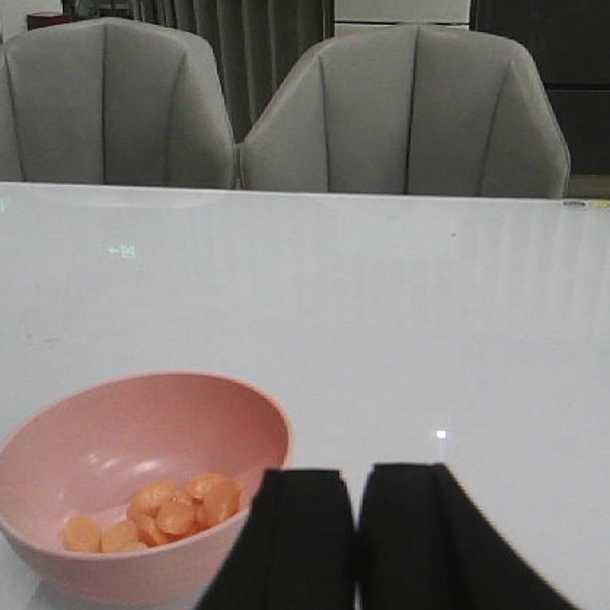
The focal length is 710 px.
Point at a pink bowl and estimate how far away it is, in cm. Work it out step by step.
Pixel: (121, 436)
Edges: (59, 586), (195, 372)
Size in pixels = √((195 - 59)² + (586 - 372)²) = 254 px
Real size ≈ 13.0 cm
Distance from the camera = focal length × real size / size in pixels = 710 × 13.0 / 254 = 36.3 cm
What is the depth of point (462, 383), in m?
0.481
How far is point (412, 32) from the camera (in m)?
1.079
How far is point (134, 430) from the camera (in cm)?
38.4
